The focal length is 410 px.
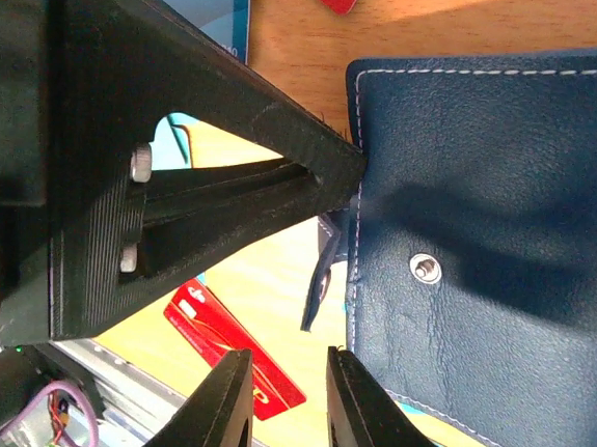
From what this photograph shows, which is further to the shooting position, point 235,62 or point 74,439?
point 74,439

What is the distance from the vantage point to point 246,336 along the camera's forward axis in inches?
7.89

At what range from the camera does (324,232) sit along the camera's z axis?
5.50 inches

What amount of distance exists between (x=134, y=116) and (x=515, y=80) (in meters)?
0.070

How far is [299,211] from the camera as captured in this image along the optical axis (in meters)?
0.104

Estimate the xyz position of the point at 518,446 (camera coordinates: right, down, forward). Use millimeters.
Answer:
(59, 60, 109)

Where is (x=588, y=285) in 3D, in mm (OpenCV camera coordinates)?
(59, 13, 84)

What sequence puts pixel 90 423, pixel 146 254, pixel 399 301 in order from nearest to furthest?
pixel 146 254 → pixel 399 301 → pixel 90 423

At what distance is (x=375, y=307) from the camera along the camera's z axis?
0.122 metres

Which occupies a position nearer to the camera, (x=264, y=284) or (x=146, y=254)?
(x=146, y=254)

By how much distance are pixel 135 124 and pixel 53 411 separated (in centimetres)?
43.8

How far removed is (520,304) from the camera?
94 mm

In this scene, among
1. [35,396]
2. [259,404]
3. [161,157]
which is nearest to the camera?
[161,157]

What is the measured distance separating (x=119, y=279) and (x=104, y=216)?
1.8cm

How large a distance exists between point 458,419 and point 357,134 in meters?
0.087

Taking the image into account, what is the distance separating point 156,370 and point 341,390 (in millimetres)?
247

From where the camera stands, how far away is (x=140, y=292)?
84 mm

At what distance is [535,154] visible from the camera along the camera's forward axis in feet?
0.270

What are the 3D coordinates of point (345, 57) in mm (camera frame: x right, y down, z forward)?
(13, -46, 113)

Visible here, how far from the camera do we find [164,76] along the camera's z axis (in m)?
0.060

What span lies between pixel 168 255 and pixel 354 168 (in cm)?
5.1

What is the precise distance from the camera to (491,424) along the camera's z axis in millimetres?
111

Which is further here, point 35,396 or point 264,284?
point 35,396
